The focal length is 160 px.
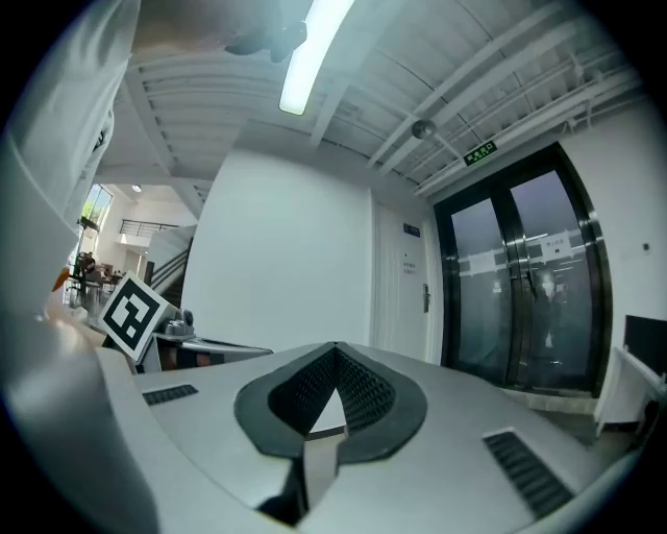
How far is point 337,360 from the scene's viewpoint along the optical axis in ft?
0.337

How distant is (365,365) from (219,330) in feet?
3.622

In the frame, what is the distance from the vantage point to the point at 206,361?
11.7 centimetres

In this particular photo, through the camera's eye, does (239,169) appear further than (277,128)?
No

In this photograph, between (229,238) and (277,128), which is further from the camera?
(277,128)

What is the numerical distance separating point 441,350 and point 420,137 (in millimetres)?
2335

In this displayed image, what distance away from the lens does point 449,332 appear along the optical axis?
5.554ft

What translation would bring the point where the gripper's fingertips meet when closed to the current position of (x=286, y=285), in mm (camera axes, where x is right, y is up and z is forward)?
(-340, -80, 941)

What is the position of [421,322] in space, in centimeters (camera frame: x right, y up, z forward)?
(98.1, -65.5, 162.2)

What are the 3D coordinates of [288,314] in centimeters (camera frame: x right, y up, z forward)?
(-32.9, -33.1, 101.9)

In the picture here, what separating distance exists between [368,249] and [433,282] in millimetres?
1021

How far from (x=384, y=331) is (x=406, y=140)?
1.965m

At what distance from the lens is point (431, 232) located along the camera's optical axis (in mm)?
1904

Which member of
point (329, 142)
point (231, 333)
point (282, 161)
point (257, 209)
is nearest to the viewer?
point (231, 333)

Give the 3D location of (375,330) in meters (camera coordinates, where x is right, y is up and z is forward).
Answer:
(0.358, -0.584, 1.348)

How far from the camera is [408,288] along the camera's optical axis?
1609 mm

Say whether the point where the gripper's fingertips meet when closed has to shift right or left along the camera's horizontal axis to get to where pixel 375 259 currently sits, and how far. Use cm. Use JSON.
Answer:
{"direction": "right", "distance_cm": 37.3}

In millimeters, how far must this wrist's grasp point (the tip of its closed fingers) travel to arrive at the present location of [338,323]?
1129

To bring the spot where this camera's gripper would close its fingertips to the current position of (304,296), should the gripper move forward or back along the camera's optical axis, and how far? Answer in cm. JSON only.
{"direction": "forward", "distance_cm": 98.3}

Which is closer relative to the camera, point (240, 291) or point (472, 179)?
point (240, 291)

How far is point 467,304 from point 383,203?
1611 millimetres

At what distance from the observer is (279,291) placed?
1.021m

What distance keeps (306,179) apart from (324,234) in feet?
1.715

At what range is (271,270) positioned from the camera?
101.9cm

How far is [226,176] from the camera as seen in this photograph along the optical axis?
968mm

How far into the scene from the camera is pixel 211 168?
118.2 centimetres

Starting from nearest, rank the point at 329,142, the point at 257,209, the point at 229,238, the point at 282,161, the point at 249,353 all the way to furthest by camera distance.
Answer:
the point at 249,353
the point at 229,238
the point at 257,209
the point at 282,161
the point at 329,142
